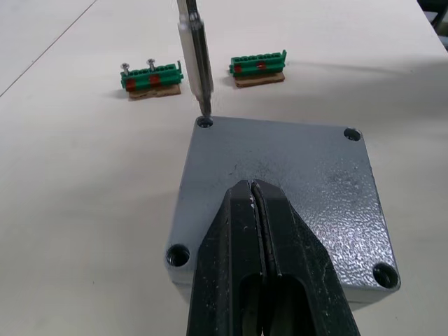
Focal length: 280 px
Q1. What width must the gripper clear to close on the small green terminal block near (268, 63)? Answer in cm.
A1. 1.6 centimeters

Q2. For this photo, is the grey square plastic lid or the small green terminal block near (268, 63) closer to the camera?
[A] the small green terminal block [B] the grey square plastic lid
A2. B

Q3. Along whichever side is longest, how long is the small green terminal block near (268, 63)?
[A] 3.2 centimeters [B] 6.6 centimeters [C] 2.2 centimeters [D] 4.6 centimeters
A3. D

